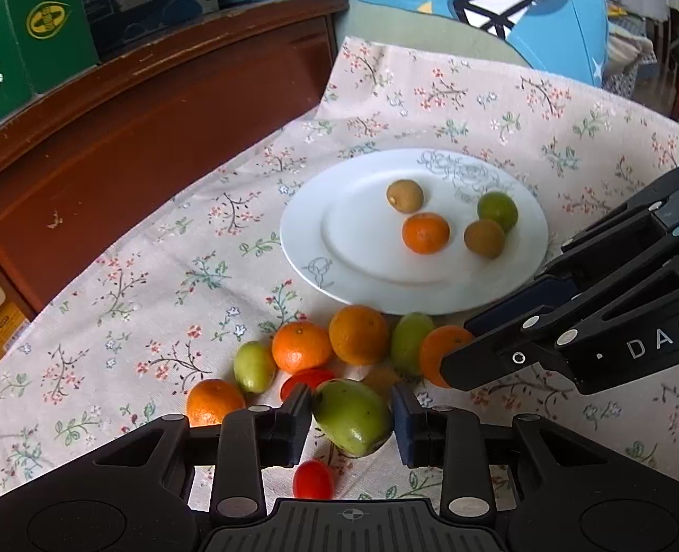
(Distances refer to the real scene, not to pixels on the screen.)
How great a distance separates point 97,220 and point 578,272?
0.36 metres

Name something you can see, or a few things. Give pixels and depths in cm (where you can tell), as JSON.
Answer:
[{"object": "floral tablecloth", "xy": [152, 302], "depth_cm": 27.9}, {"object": "brown wooden cabinet", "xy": [140, 104], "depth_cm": 28.8}, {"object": "large green fruit", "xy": [353, 422], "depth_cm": 13.9}, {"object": "green carton", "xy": [8, 21]}, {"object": "cherry tomato", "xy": [314, 481], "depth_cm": 16.2}]

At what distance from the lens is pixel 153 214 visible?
344 millimetres

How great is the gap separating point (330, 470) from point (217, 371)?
0.10 m

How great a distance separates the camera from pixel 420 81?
1.300 feet

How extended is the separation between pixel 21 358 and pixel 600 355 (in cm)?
38.2

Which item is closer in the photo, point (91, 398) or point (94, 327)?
point (91, 398)

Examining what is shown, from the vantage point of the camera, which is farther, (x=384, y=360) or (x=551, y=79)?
(x=551, y=79)

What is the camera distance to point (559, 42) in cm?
28.5

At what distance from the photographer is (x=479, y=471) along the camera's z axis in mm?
70

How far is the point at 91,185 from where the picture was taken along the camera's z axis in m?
0.28

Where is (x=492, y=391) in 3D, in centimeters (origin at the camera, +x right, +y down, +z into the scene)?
(8.2, 6.2, 19.5)

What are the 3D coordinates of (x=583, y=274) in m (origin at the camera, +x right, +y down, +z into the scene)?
(0.108, -0.002, 0.151)

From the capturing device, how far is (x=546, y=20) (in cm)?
27.8

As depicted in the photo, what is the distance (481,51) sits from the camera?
0.34 metres

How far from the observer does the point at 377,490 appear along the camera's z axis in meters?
0.17

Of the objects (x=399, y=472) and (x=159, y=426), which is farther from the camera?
(x=399, y=472)

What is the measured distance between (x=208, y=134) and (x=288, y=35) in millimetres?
146
